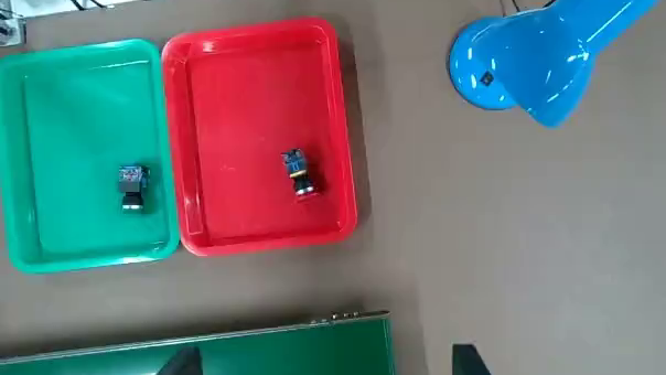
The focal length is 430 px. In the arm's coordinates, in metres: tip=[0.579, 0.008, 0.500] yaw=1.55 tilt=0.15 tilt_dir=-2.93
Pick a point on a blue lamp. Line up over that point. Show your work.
Blue lamp: at (557, 36)
Where the gripper would land: (361, 244)
Gap right in the picture ~ 0.165 m
Gap up in the picture ~ 0.187 m
Picture right, in the arm's axes = (cos(yaw), sin(yaw)) = (cos(1.55), sin(1.55)) = (0.021, 1.000)
Picture up, in the arm's axes = (-sin(yaw), cos(yaw)) = (-1.000, 0.021)
Move = gap right * picture right + gap up * picture up = 0.165 * (0.021, 1.000) + 0.187 * (-1.000, 0.021) = (-0.184, 0.169) m
Goal = tip + move = (0.579, 0.008) + (-0.184, 0.169) = (0.395, 0.177) m
Distance to move = sqrt((-0.184)**2 + 0.169**2) = 0.250 m
Already lined up (within 0.02 m)? 0.250 >= 0.02, so no
